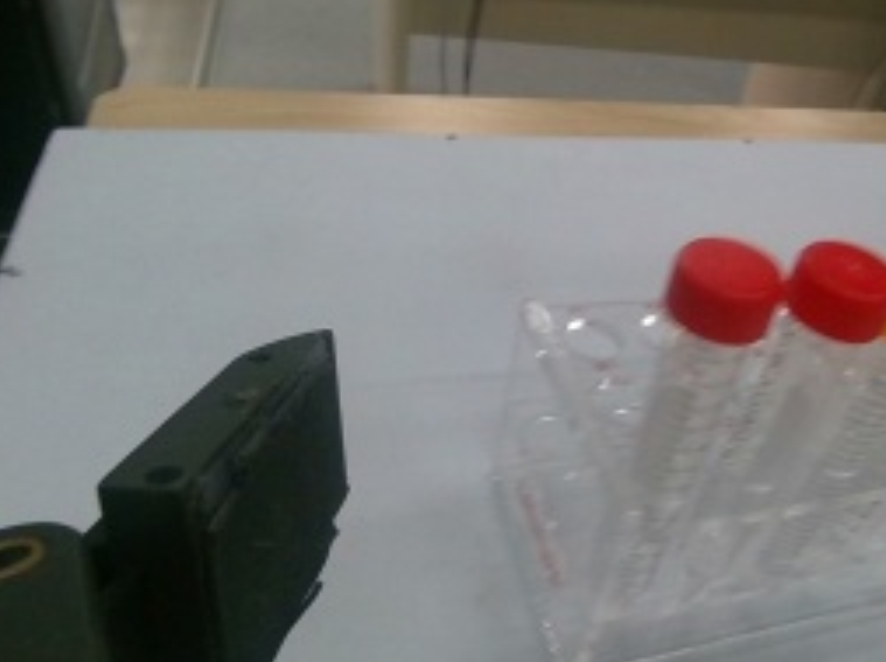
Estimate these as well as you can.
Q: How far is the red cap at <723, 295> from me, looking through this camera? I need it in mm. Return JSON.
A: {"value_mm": 137}
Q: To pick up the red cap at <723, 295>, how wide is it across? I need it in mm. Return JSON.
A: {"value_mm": 20}
